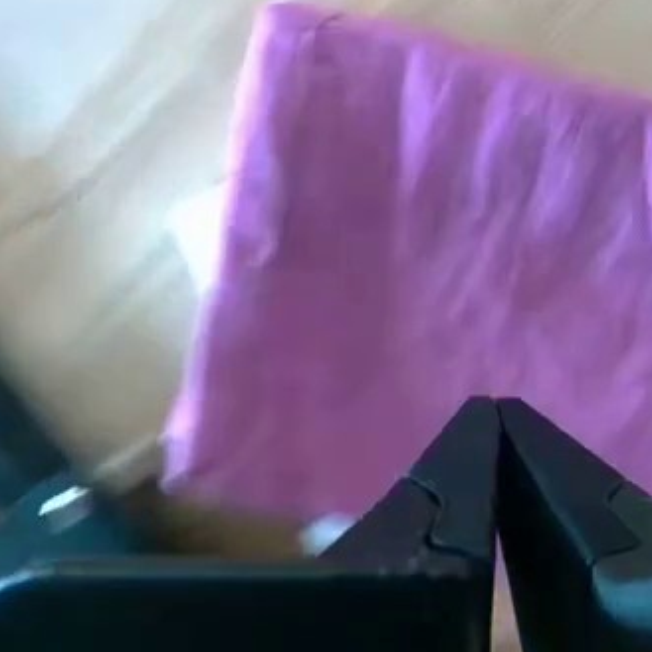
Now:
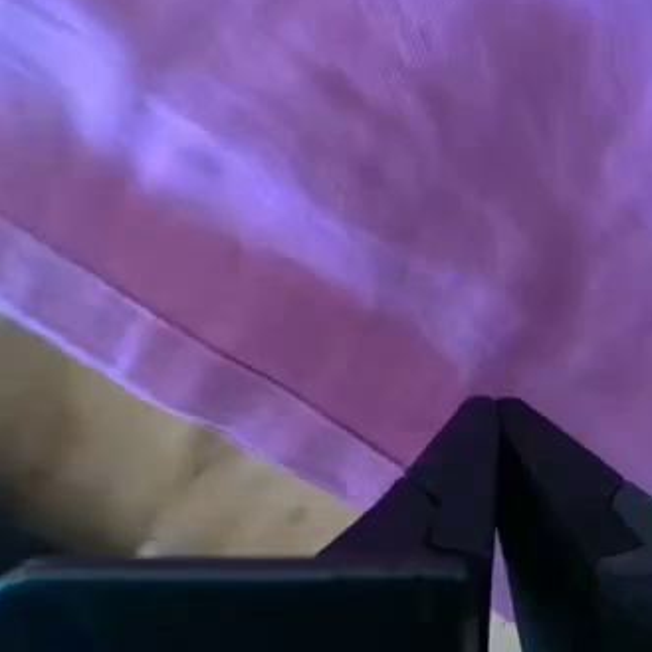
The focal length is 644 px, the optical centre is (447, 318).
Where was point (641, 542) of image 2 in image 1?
on the gripper
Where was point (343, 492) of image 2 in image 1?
out of view
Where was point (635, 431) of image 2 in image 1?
out of view
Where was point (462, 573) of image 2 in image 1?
on the gripper
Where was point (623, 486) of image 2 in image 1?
on the gripper
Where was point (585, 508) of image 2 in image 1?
on the gripper
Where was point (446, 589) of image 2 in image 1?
on the gripper
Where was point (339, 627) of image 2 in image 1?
on the gripper
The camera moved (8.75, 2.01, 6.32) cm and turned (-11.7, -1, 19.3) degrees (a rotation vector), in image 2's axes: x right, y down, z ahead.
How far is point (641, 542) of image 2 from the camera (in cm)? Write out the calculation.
In image 1: it moves with the camera, so can't triangulate
Estimated depth ≈ 6.1 cm
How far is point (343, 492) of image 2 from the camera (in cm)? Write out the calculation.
In image 1: out of view, so can't triangulate
Estimated depth ≈ 12.7 cm
